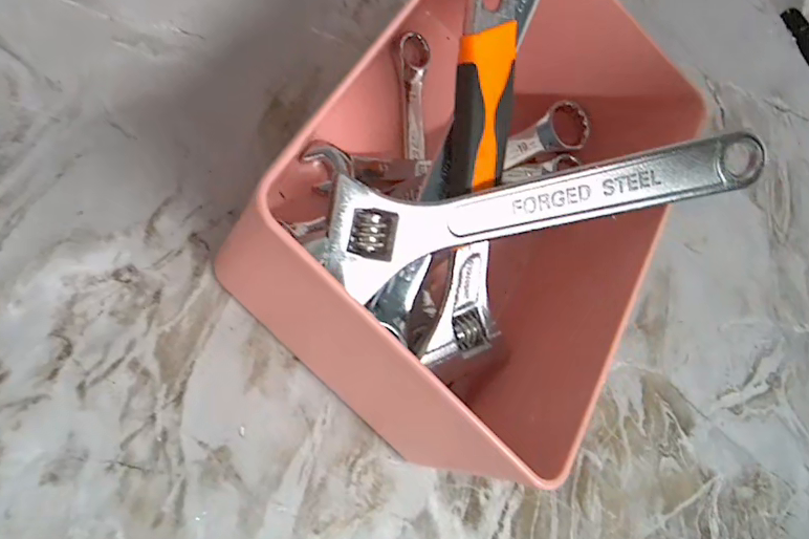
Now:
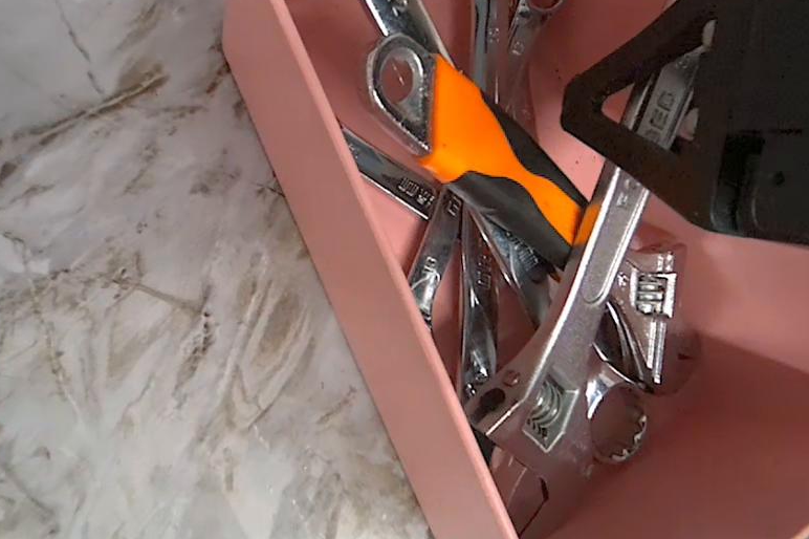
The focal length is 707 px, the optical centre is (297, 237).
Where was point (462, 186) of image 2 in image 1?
moved
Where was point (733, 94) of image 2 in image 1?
moved
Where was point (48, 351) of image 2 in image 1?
out of view
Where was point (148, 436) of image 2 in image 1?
out of view
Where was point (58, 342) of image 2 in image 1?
out of view
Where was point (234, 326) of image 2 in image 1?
out of view
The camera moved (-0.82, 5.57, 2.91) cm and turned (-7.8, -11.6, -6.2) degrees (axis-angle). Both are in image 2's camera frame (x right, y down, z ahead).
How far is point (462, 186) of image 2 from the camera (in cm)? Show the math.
Match in image 1: it moved, so can't triangulate
Estimated depth ≈ 21.1 cm
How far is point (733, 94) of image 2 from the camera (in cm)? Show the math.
Match in image 1: it moved, so can't triangulate
Estimated depth ≈ 16.1 cm
